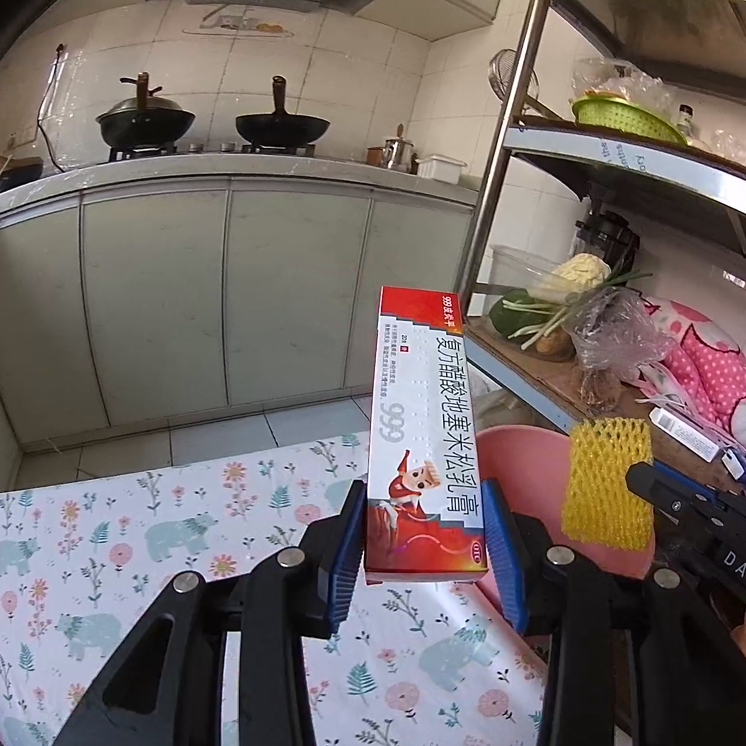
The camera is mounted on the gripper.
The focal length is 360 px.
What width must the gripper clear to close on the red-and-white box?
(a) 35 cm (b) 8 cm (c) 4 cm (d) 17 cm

(c) 4 cm

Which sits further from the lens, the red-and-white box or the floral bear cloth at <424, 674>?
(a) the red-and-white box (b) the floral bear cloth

(b) the floral bear cloth

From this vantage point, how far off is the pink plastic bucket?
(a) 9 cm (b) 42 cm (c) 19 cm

(b) 42 cm

